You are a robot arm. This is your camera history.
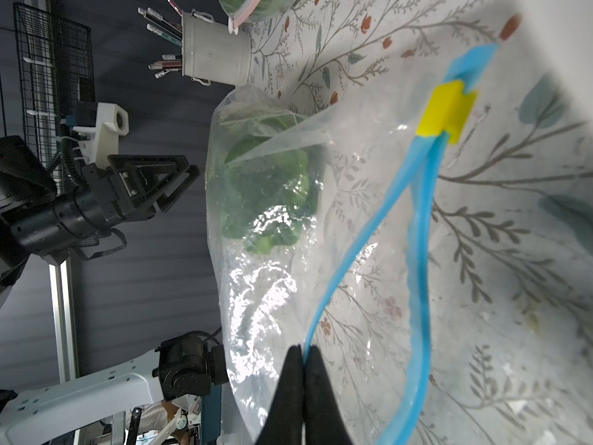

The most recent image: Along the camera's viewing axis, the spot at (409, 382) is 143 mm out.
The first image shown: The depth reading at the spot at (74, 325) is 635 mm.
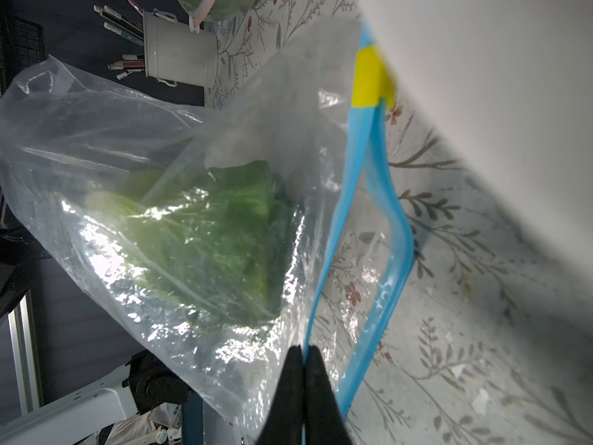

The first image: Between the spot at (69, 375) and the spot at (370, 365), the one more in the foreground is the spot at (370, 365).
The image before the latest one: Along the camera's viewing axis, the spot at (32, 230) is 281 mm out.
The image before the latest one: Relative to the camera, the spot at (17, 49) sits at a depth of 485 mm.
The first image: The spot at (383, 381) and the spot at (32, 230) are 371 mm apart.
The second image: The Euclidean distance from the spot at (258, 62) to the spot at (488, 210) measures 285 mm.
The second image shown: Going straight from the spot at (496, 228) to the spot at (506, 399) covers 58 mm.
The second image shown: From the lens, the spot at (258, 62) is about 288 mm away.
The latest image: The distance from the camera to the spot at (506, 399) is 88 mm.
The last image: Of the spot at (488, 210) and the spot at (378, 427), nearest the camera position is the spot at (488, 210).
